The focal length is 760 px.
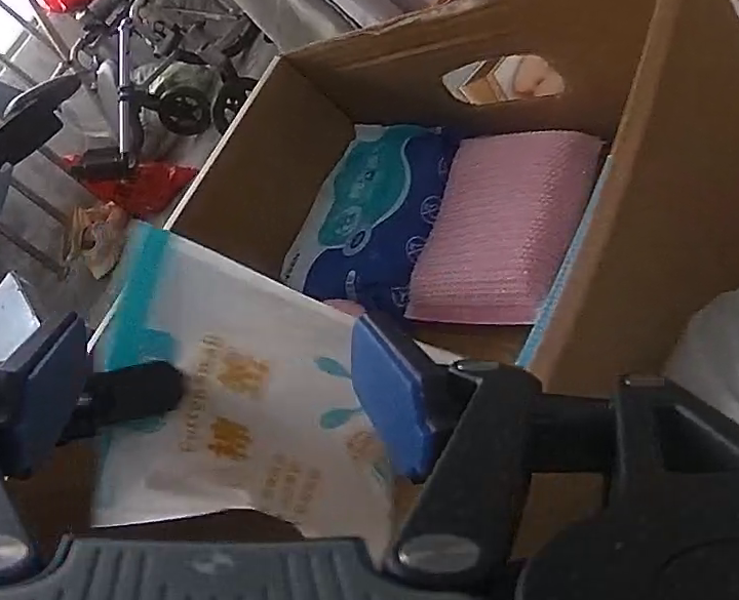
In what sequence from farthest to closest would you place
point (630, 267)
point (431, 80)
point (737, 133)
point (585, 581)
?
point (431, 80) > point (737, 133) > point (630, 267) > point (585, 581)

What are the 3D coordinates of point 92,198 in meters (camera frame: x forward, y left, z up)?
(2.159, 0.813, 0.291)

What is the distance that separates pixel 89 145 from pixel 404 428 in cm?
220.5

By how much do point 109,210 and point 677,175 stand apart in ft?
6.633

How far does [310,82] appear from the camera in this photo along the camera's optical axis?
0.487 metres

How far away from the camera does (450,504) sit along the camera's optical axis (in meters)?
0.073

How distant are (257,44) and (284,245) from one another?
5.144ft

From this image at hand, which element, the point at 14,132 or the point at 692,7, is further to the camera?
the point at 14,132

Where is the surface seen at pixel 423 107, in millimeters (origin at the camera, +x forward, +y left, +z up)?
(456, -34, 115)

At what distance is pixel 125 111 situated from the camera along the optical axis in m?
1.610

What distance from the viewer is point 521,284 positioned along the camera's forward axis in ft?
1.181

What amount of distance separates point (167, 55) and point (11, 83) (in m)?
0.793

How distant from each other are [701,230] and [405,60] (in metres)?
0.227

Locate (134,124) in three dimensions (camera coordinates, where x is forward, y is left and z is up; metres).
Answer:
(1.652, 0.528, 0.394)

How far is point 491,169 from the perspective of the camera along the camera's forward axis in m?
0.410

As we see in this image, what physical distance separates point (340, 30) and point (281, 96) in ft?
4.200

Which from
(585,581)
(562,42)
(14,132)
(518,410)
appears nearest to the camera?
(585,581)

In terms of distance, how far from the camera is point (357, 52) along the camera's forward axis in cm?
43.9

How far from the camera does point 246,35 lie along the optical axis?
1860mm

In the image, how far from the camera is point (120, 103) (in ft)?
5.307

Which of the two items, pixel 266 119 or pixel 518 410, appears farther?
pixel 266 119

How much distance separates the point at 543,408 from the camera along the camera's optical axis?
0.316ft

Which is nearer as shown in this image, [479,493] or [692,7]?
[479,493]
